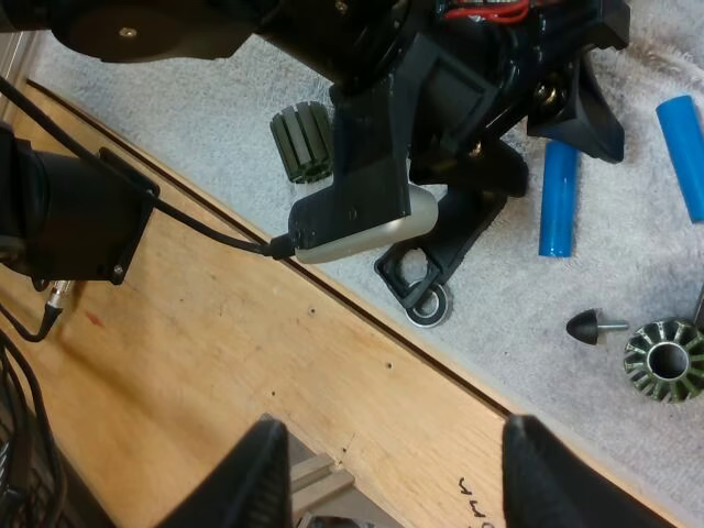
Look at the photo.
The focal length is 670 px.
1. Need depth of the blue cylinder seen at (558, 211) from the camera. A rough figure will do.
It's roughly 38 centimetres from the lens.
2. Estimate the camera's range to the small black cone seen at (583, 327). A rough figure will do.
37 centimetres.
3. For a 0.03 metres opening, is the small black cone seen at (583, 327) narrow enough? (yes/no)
Yes.
